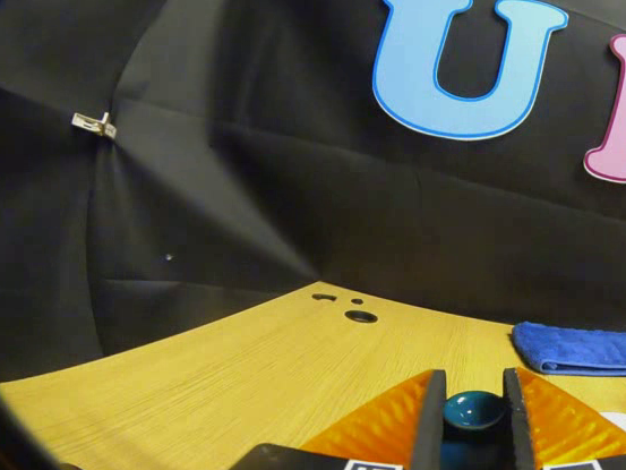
- Which object has the greater depth, the dark lid at (473, 415) or the blue cloth at (607, 349)?
- Of the two, the dark lid at (473, 415) and the blue cloth at (607, 349), the farther is the blue cloth.
- Which object has the greater depth, the surface at (361, 251) or the worktop at (262, 382)?
- Of the two, the surface at (361, 251) and the worktop at (262, 382), the farther is the surface at (361, 251).
- Which object has the greater depth, the surface at (250, 385) or the surface at (292, 32)?
- Of the two, the surface at (250, 385) and the surface at (292, 32), the farther is the surface at (292, 32).
- Which object has the greater depth, the surface at (250, 330) or the surface at (236, 48)?
- Of the two, the surface at (250, 330) and the surface at (236, 48), the farther is the surface at (236, 48).
- Which object has the greater depth, the surface at (250, 402) or the surface at (384, 19)?
- Of the two, the surface at (250, 402) and the surface at (384, 19), the farther is the surface at (384, 19).
- The dark lid at (473, 415) to the blue cloth at (607, 349), how far?
- The dark lid at (473, 415) and the blue cloth at (607, 349) are 48.4 cm apart.
